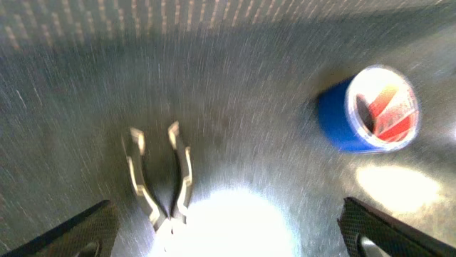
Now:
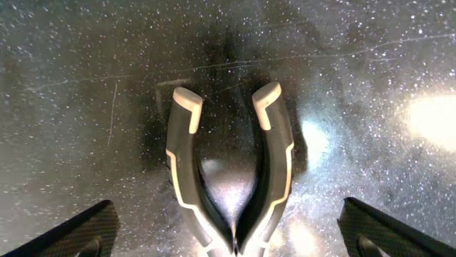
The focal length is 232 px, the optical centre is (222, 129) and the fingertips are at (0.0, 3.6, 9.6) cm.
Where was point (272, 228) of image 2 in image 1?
[187, 197]
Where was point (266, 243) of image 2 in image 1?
[186, 207]
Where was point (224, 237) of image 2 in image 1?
[162, 211]
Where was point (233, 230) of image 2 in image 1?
[169, 212]
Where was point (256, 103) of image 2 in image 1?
[169, 131]
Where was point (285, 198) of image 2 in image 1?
[190, 178]
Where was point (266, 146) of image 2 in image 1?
[177, 155]
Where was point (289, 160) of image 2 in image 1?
[188, 157]
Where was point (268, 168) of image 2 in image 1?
[179, 166]
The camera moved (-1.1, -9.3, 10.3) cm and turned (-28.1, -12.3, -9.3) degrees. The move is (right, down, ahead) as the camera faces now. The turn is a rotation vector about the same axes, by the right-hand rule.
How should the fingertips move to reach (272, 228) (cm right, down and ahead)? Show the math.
In image 1: (187, 197)
Lens distortion: small
Without the rotation = (187, 197) rotated by (28.1, 12.3, 9.3) degrees = (237, 78)
Shift in y = 78 - 228 = -150 px
Pixels from centre = 78 - 129 = -51 px
Depth = (focal length * move down - pixels from centre * move ahead) / shift = (232 * (-9.3) - (-51) * 10.3) / (-150) = (-2157.6 - (-525.3)) / (-150) = -1632.3 / (-150) = 10.9 cm
Right of the camera = (x - centre x) * depth / focal length = (272 - 222) * 10.9 / 232 = 2.3 cm
Down from the camera = (y - centre y) * depth / focal length = (228 - 129) * 10.9 / 232 = 4.7 cm
From the fingertips = (right, down, depth) - fingertips = (2.3, 4.7, 10.9) - (0.0, 3.6, 9.6) = (2.3, 1.1, 1.3) cm
Would closing now pinch that exact spot? maybe
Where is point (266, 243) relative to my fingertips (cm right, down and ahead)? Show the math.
In image 1: (186, 207)
Lens distortion: small
Without the rotation = (186, 207) rotated by (28.1, 12.3, 9.3) degrees = (235, 87)
Shift in y = 87 - 243 = -156 px
Pixels from centre = 87 - 129 = -42 px
Depth = (focal length * move down - pixels from centre * move ahead) / shift = (232 * (-9.3) - (-42) * 10.3) / (-156) = (-2157.6 - (-432.6)) / (-156) = -1725 / (-156) = 11.1 cm
Right of the camera = (x - centre x) * depth / focal length = (266 - 222) * 11.1 / 232 = 2.1 cm
Down from the camera = (y - centre y) * depth / focal length = (243 - 129) * 11.1 / 232 = 5.5 cm
From the fingertips = (right, down, depth) - fingertips = (2.1, 5.5, 11.1) - (0.0, 3.6, 9.6) = (2.1, 1.9, 1.5) cm
Would closing now pinch that exact spot? no
